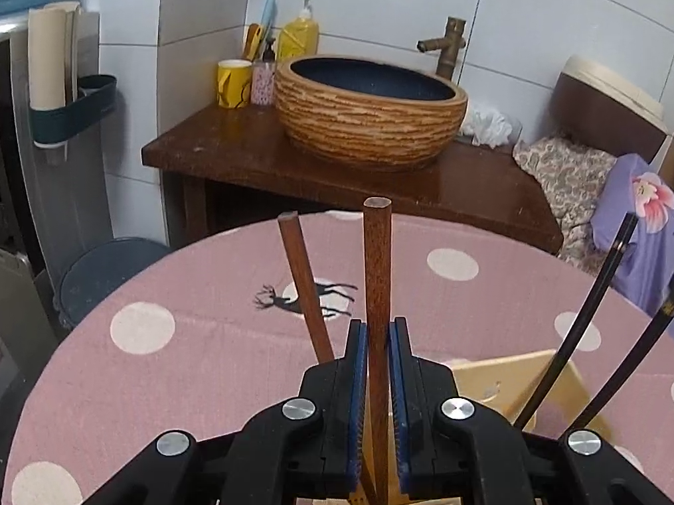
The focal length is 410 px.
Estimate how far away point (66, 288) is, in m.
0.643
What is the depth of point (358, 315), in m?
0.428
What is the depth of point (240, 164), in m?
0.669
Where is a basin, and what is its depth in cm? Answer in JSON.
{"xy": [349, 109], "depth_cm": 62.7}
